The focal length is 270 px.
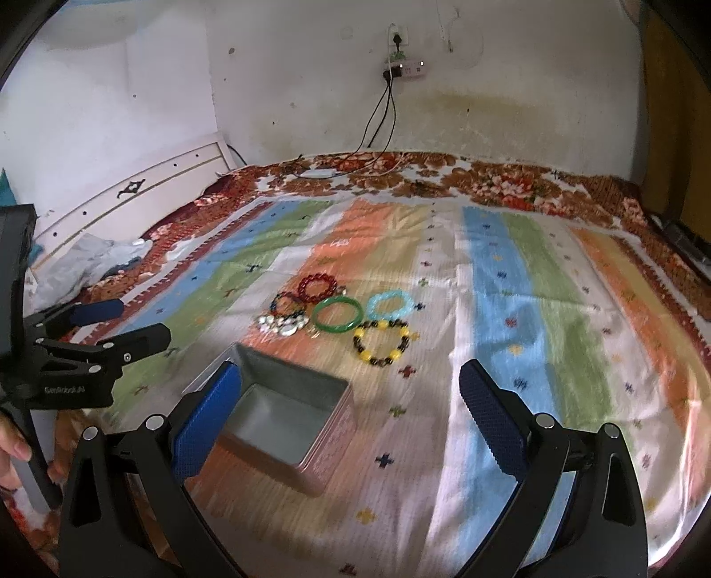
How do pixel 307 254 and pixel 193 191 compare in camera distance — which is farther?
pixel 193 191

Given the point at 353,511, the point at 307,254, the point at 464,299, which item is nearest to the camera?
the point at 353,511

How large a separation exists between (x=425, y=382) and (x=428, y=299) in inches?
5.91

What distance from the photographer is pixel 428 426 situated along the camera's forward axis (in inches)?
9.24

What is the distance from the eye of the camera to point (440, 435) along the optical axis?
222 mm

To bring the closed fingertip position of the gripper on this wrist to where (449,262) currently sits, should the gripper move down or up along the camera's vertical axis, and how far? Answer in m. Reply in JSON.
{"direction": "up", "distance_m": 0.088}

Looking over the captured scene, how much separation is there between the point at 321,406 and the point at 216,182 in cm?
119.9

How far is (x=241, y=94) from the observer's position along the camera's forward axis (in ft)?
3.335

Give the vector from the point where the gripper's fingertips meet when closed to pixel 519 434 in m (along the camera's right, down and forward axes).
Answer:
(0.047, 0.005, -0.068)

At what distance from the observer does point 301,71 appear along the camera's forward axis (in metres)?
0.900

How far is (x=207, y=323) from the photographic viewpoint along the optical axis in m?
0.392

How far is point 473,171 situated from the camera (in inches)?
33.87

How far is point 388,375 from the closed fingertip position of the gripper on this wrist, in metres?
0.184

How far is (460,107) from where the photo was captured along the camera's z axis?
833 mm

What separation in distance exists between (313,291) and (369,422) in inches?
10.01

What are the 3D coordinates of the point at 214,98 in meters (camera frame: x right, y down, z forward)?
(-0.752, -1.036, 1.046)

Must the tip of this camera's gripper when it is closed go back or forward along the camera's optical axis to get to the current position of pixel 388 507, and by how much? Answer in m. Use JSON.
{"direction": "forward", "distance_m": 0.043}

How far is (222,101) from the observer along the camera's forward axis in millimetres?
1054

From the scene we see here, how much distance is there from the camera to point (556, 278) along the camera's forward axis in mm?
416

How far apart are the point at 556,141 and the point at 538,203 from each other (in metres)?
0.396

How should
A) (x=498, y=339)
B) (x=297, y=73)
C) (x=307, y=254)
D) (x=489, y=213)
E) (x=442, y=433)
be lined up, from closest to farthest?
(x=442, y=433)
(x=498, y=339)
(x=307, y=254)
(x=489, y=213)
(x=297, y=73)

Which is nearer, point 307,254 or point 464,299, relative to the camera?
point 464,299

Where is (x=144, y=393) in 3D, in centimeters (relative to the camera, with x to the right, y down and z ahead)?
(-28.9, 14.0, 27.4)

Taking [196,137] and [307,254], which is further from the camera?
[196,137]

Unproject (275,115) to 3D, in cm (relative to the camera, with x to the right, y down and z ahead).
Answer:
(-37.4, -83.1, 106.2)

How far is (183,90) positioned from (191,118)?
0.549 ft

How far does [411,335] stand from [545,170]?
0.986 meters
